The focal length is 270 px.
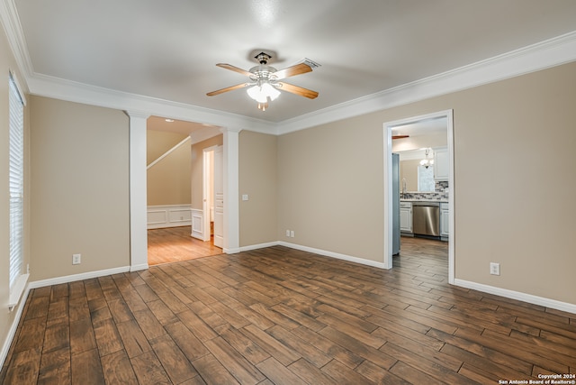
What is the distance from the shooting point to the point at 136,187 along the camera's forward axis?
412 cm

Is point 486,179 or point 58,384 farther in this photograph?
point 486,179

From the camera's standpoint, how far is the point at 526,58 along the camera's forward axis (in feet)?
9.29

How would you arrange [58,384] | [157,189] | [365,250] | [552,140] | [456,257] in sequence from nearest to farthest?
[58,384] → [552,140] → [456,257] → [365,250] → [157,189]

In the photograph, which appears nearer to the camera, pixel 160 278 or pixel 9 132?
pixel 9 132

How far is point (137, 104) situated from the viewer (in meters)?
4.09

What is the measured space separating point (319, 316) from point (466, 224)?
2.19 meters

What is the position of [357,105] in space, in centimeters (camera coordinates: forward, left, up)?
(441, -116, 144)

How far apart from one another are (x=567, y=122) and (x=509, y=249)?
1407mm

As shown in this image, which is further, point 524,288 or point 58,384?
point 524,288

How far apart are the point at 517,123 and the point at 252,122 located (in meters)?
4.23

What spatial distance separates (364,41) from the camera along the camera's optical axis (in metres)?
2.64

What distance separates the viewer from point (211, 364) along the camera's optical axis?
191 centimetres

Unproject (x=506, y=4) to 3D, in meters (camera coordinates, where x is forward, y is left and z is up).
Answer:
(2.11, -1.73, 1.49)

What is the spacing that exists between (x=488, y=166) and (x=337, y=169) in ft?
7.32

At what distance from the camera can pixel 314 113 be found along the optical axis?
5051 mm

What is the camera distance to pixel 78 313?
272 centimetres

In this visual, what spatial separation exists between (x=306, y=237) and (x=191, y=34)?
395 cm

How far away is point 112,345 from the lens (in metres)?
2.14

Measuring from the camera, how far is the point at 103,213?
3.85 metres

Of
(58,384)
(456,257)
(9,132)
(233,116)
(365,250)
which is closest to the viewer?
(58,384)

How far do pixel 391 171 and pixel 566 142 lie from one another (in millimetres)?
1891

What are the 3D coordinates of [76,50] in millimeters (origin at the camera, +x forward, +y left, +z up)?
(2748, 2183, 1471)
